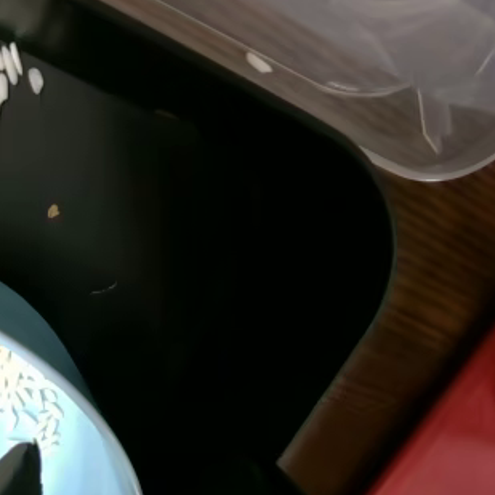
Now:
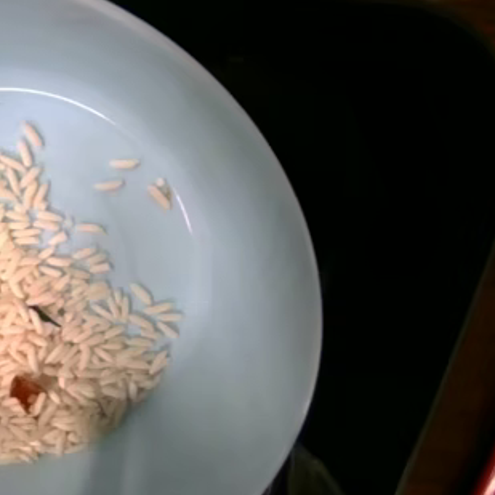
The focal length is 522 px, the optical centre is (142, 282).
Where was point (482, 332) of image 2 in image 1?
[353, 425]
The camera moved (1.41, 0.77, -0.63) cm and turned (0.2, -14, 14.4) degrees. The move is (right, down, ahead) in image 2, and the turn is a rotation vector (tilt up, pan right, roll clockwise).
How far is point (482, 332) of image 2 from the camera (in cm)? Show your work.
In image 1: (353, 425)
Lens distortion: too large to triangulate
Depth by eye ≈ 13.6 cm
